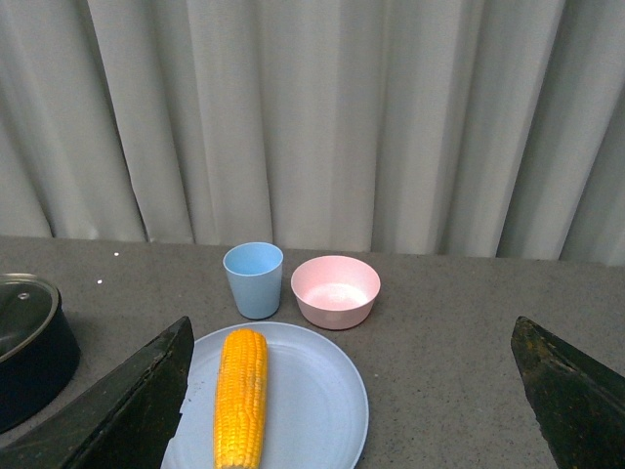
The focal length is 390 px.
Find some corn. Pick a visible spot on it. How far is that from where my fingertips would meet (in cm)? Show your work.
Where the fingertips would meet: at (343, 326), depth ≈ 10.0 cm
Corn: at (241, 380), depth ≈ 38.1 cm
Forward = object depth - fingertip depth = 38.1 - 10.0 = 28.1 cm
Right of the fingertips ≈ -7.8 cm
Down from the fingertips ≈ 11.6 cm
Total distance = √(forward² + right² + down²) = √(28.1² + (-7.8)² + 11.6²) = 31.4 cm
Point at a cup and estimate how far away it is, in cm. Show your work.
Location: (252, 264)
Edges: (229, 280), (280, 280)
Apparent size = 280 - 229 = 51 px
Physical size ≈ 6.5 cm
Distance from the camera = focal length × physical size / apparent size = 390 × 6.5 / 51 = 49.7 cm
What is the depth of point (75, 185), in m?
0.655
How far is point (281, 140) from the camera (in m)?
0.589
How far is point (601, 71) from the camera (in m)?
0.498
